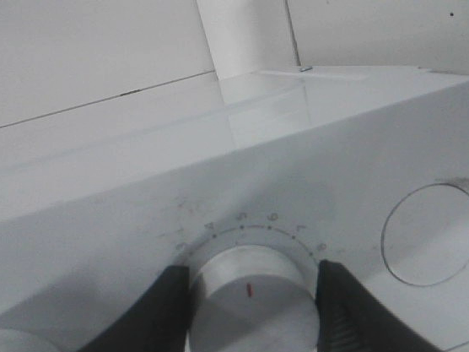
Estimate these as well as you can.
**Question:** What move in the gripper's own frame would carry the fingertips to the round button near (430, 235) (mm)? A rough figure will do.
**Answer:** Right: 58 millimetres; up: 8 millimetres; forward: 20 millimetres

